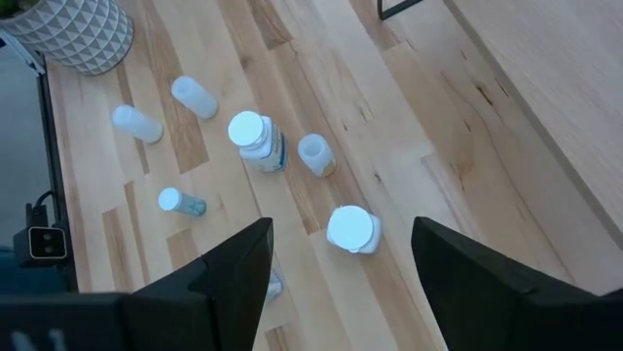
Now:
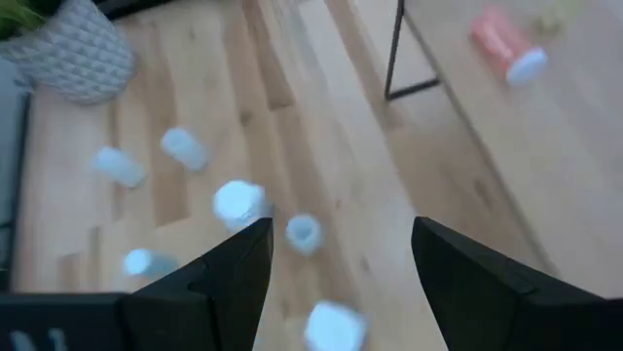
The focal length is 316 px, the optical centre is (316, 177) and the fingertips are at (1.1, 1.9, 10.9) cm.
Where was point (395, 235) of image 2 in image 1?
[404, 148]
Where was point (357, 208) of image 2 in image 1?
[365, 128]
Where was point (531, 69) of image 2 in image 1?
out of view
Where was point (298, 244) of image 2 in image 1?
[311, 160]
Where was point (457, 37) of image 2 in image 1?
out of view
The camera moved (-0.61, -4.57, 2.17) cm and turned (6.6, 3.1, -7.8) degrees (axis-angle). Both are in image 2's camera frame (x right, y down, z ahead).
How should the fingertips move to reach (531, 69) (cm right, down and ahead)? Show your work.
Same point in image 1: out of view, so can't triangulate
Estimated depth ≈ 24.6 cm
Right of the camera ≈ 16.9 cm
Down from the camera ≈ -8.5 cm
From the fingertips = (right, down, depth) - fingertips = (16.9, -8.5, 24.6) - (1.1, 1.9, 10.9) = (15.8, -10.4, 13.7) cm
Is that point where the fingertips would close? no
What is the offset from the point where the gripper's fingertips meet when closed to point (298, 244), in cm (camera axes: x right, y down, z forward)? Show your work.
Same point in image 1: (311, 160)
Lens distortion: small
Corrected for the turn = (311, 160) rotated by (-6.6, -3.1, 7.8) degrees = (294, 195)
Shift in y = 195 - 244 = -49 px
Pixels from centre = 195 - 177 = 18 px
Depth = (focal length × move down - pixels from centre × move ahead) / shift = (316 × (-4.57) - 18 × 2.17) / (-49) = (-1444.12 - 39.06) / (-49) = -1483.18 / (-49) = 30.3 cm
Right of the camera = (x - centre x) × depth / focal length = (298 - 316) × 30.3 / 316 = -1.7 cm
Down from the camera = (y - centre y) × depth / focal length = (244 - 177) × 30.3 / 316 = 6.4 cm
From the fingertips = (right, down, depth) - fingertips = (-1.7, 6.4, 30.3) - (1.1, 1.9, 10.9) = (-2.8, 4.5, 19.4) cm
Is that point where the fingertips would close? no
